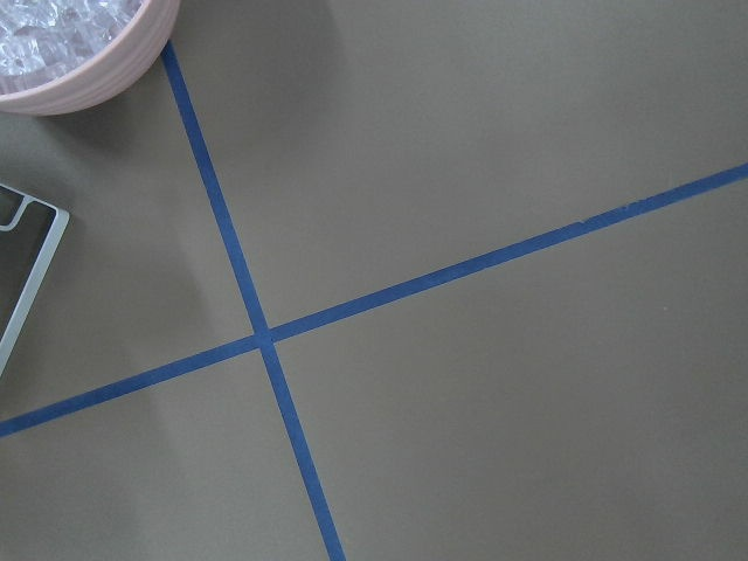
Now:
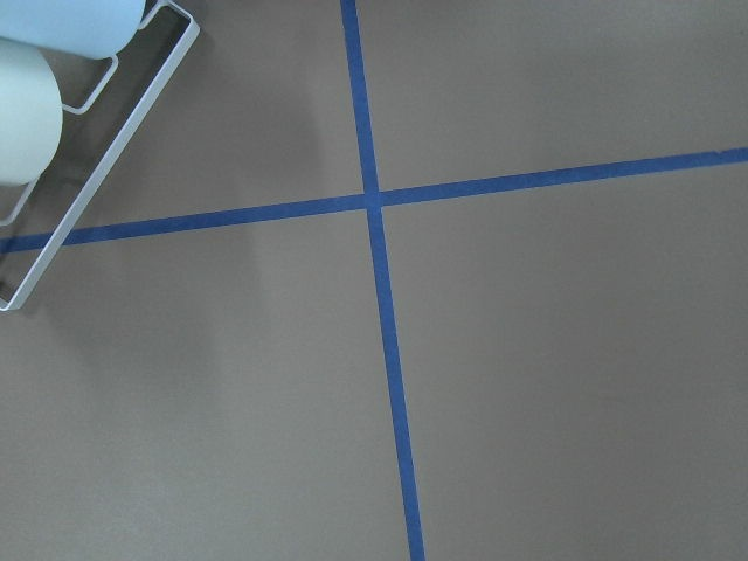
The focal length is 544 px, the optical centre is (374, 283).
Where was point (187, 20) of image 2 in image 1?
[54, 211]
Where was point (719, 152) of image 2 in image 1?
[581, 222]
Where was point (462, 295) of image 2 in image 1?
[369, 411]
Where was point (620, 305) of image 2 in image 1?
[524, 388]
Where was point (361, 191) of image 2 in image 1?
[251, 332]
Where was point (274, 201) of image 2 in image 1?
[168, 360]
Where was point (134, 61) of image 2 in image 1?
[9, 259]
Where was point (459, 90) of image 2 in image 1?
[324, 218]
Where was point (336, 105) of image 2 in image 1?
[210, 257]
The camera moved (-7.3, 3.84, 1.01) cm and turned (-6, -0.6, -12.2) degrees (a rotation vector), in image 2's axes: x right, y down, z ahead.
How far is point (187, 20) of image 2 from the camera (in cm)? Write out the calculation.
Match in image 1: (54, 211)
Lens distortion: small
Without the rotation = (54, 211) rotated by (6, 0.6, 12.2) degrees = (82, 86)
Disparity in x = 82 − 187 = -105 px
Pixels from centre = 82 − 374 = -292 px
Depth = (focal length × move right − pixels from centre × move ahead) / disparity = (544 × (-7.3) − (-292) × 1.01) / (-105) = (-3971.2 − (-294.92)) / (-105) = -3676.28 / (-105) = 35.0 cm
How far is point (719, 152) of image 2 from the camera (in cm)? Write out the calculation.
Match in image 1: (581, 222)
Lens distortion: small
Without the rotation = (581, 222) rotated by (6, 0.6, 12.2) degrees = (605, 210)
Disparity in x = 605 − 719 = -114 px
Pixels from centre = 605 − 374 = 231 px
Depth = (focal length × move right − pixels from centre × move ahead) / disparity = (544 × (-7.3) − 231 × 1.01) / (-114) = (-3971.2 − 233.31) / (-114) = -4204.51 / (-114) = 36.9 cm
